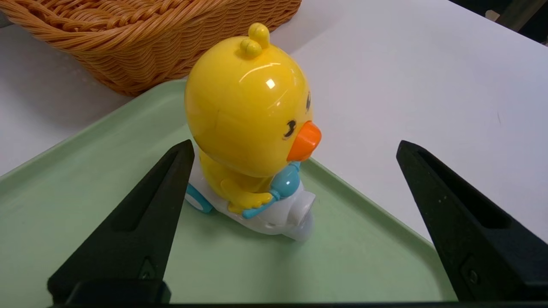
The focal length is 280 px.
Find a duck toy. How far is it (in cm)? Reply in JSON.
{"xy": [255, 133], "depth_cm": 10.0}
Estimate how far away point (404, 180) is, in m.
0.223
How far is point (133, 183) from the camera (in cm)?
19.2
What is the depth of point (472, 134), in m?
0.262
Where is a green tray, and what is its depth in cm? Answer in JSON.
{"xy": [364, 261], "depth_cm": 18.1}
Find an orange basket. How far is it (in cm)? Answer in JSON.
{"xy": [138, 41], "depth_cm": 15.8}
